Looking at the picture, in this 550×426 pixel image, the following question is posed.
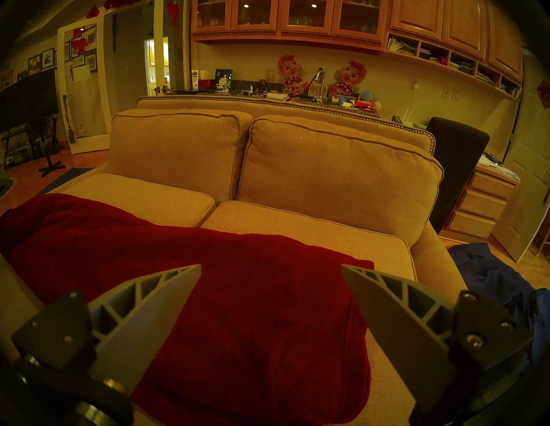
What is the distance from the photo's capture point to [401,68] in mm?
1611

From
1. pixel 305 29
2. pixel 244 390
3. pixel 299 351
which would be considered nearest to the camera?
pixel 244 390

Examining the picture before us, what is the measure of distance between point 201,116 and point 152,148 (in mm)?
219

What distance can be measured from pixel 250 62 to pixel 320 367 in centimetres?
243.7

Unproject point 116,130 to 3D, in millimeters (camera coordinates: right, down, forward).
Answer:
(-652, -340, 797)

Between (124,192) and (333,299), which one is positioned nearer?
(333,299)

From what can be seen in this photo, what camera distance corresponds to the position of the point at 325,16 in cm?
137.4

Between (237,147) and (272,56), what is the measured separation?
68.46 inches

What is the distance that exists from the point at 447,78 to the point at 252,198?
85.70 inches

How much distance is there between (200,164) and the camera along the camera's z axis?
70.3 centimetres

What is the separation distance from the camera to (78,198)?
44.0 cm

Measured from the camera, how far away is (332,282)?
288 millimetres

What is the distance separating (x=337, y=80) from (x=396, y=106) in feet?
1.984

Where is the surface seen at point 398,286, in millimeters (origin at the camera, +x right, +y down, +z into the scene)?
(50, 30, 77)

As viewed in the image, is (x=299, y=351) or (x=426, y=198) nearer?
(x=299, y=351)

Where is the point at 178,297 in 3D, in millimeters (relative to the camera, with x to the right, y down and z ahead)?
(-41, 38, 89)

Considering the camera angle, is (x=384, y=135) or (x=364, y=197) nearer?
(x=364, y=197)

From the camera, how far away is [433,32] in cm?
117.1

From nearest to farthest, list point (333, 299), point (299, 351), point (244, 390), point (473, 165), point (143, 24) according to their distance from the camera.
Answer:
point (244, 390)
point (299, 351)
point (333, 299)
point (473, 165)
point (143, 24)

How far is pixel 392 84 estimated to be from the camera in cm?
170.7

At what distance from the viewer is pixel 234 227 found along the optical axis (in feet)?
1.788

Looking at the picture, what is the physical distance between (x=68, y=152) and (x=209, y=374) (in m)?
4.340

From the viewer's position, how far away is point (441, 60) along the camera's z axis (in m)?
1.281
